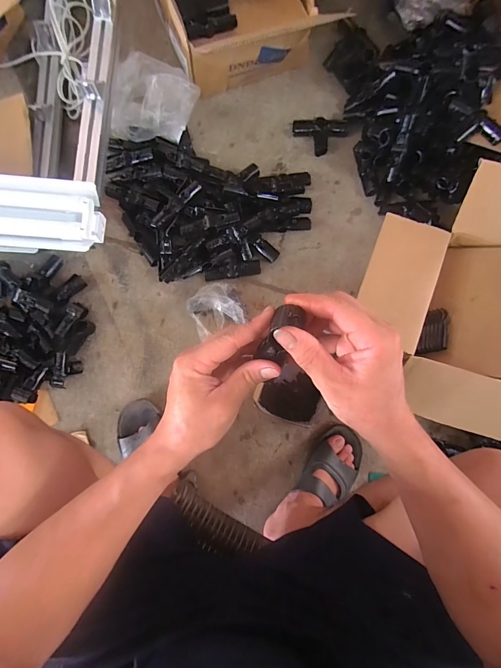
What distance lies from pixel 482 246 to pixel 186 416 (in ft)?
2.297

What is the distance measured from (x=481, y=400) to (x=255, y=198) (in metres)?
0.629

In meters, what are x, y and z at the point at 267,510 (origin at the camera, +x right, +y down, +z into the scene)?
(0.036, 0.385, 0.712)

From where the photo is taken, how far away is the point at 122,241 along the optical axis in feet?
2.527

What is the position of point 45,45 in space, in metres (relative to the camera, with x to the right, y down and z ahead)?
(-0.498, -0.699, 0.793)

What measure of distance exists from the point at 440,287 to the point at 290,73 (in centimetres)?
68.4

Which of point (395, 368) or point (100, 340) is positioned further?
point (100, 340)

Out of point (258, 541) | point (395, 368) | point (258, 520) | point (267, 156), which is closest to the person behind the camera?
point (395, 368)

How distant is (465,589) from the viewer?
0.272 metres

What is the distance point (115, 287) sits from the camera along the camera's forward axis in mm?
756

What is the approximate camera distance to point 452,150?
0.734 m

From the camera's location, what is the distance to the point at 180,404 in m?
0.294

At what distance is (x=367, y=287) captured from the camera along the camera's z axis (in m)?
0.637

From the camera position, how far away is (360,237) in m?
0.798

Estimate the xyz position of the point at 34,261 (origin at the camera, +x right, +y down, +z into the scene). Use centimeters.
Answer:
(-50.3, -16.9, 76.3)

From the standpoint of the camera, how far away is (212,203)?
75.8 centimetres

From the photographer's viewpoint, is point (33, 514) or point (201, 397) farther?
point (33, 514)

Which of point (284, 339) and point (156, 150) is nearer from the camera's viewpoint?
point (284, 339)

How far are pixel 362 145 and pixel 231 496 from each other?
861mm

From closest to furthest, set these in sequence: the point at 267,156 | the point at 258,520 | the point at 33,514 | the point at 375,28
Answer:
the point at 33,514 < the point at 258,520 < the point at 267,156 < the point at 375,28

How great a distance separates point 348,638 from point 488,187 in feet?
2.545

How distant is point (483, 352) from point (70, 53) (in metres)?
1.185

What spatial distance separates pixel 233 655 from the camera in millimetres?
329
